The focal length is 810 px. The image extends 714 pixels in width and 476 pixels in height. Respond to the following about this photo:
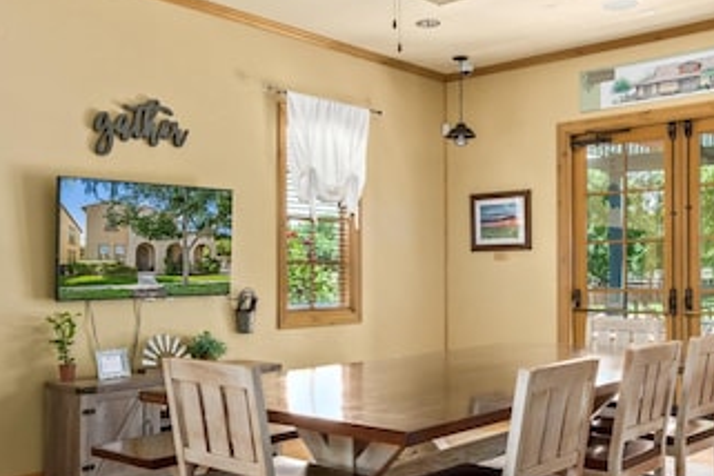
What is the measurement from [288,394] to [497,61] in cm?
462

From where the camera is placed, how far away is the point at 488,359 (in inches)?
164

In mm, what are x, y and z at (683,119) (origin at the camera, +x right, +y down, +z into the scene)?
(2418, -875, 5888)

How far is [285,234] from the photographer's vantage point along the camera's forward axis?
19.6 feet

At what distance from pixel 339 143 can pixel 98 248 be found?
2174mm

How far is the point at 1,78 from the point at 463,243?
13.5 feet

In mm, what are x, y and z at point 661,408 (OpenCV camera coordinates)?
(1296, 724, 3347)

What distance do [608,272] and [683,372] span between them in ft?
9.37

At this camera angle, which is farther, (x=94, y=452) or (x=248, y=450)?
(x=94, y=452)

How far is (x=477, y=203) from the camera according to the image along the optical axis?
7174 millimetres

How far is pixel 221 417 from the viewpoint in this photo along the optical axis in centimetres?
266

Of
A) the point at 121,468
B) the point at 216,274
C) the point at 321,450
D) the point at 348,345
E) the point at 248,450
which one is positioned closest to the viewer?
the point at 248,450

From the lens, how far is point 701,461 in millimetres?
5051

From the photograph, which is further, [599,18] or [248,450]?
[599,18]

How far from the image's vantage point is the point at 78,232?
15.4 ft

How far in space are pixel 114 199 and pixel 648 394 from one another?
3.21 metres

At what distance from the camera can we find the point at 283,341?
19.4 feet

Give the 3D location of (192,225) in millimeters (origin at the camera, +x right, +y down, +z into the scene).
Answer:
(-1063, -75, 5281)

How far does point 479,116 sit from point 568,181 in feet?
3.56

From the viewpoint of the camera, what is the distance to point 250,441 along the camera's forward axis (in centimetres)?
258

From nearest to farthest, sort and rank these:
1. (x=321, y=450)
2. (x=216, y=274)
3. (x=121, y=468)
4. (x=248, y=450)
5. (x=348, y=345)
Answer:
(x=248, y=450) < (x=321, y=450) < (x=121, y=468) < (x=216, y=274) < (x=348, y=345)

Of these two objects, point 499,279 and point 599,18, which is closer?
point 599,18

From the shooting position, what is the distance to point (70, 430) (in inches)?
171
